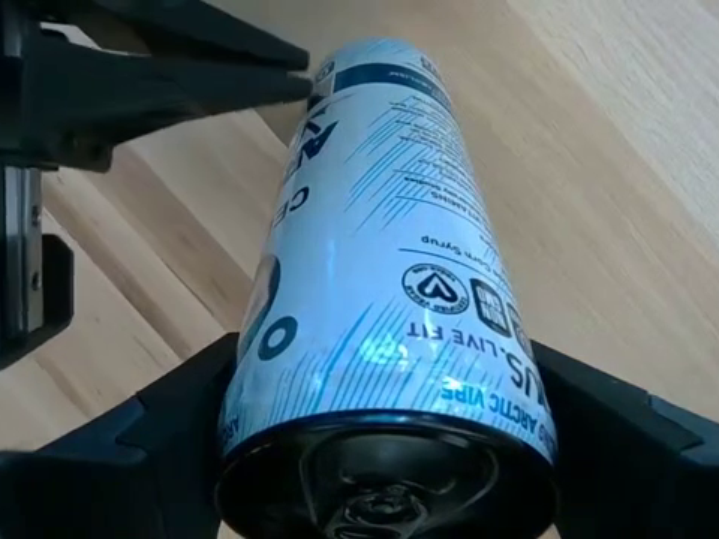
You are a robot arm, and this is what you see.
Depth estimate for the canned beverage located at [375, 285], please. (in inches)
3.1
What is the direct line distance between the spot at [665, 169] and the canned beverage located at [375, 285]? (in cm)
17.9
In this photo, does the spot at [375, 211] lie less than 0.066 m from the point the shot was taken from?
No.
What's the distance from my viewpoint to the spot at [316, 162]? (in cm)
11.5
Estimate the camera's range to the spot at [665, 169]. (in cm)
20.1
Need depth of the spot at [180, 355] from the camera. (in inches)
15.0
